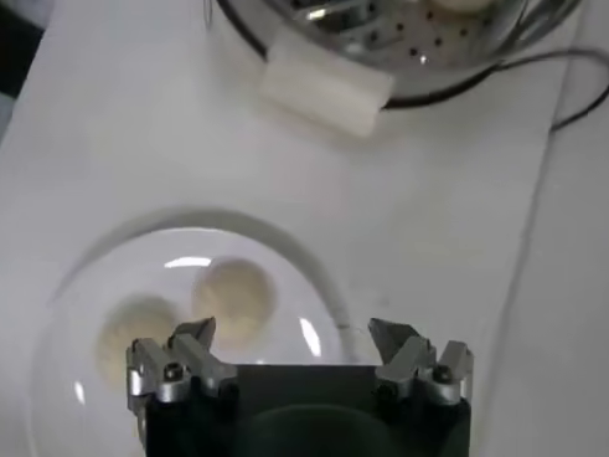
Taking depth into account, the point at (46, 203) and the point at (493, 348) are 501 mm apart.
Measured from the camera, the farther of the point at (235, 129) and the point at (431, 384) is the point at (235, 129).
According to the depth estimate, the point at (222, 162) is 425 mm from the camera.
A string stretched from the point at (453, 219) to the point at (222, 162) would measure 262 mm.
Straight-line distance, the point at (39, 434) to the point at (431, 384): 390 mm.
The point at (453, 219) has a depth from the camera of 472 mm.
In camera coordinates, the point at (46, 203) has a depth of 390 mm.
